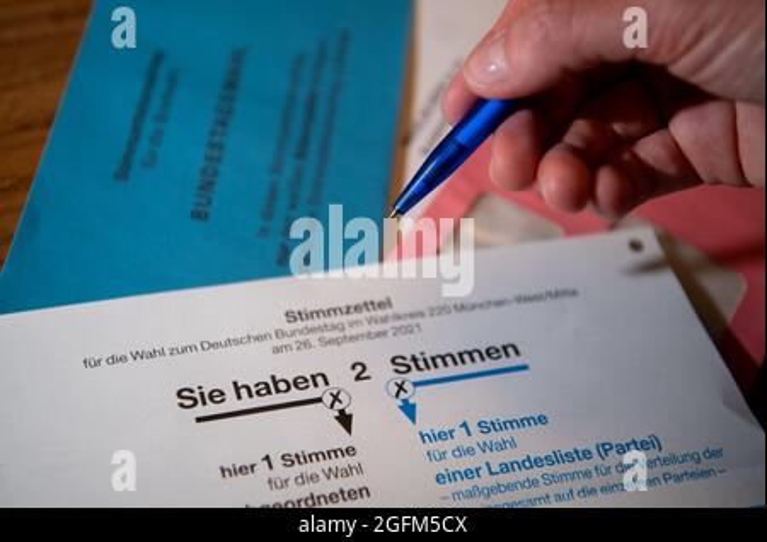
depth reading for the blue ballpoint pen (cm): 29.7
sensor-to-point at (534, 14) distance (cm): 28.4
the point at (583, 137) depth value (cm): 32.5
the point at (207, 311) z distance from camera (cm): 29.9
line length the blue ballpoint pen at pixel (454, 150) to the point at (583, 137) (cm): 5.1
